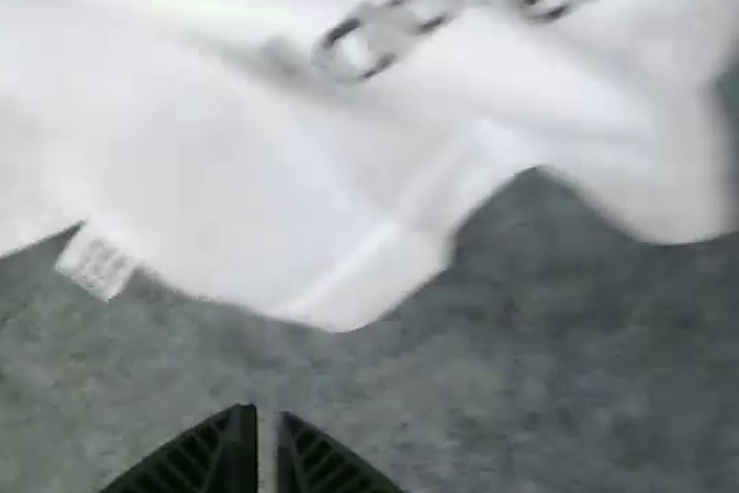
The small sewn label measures 19 mm across.
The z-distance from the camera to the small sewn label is 182 mm.
